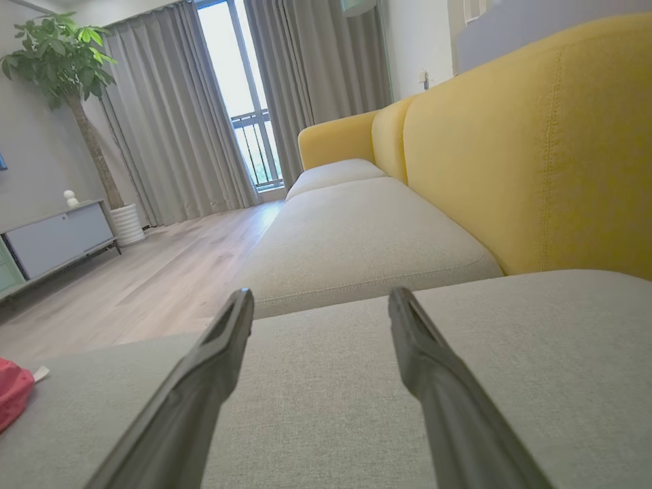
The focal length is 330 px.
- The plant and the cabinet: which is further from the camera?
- The plant is the farther one.
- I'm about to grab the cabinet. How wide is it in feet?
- Maybe 1.1 feet.
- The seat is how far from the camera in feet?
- Looks like 0.9 feet.
